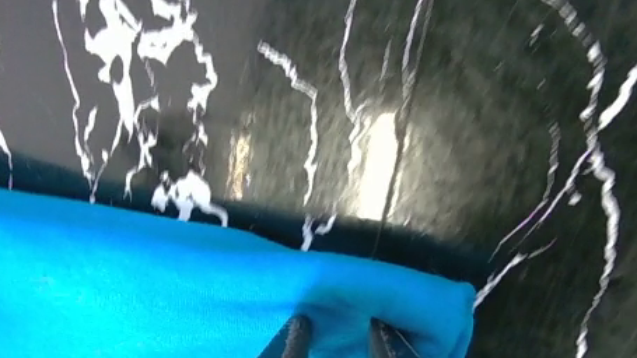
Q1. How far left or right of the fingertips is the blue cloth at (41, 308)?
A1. 10.3 centimetres to the left, roughly.

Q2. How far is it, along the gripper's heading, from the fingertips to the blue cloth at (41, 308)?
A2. Approximately 2.7 centimetres.

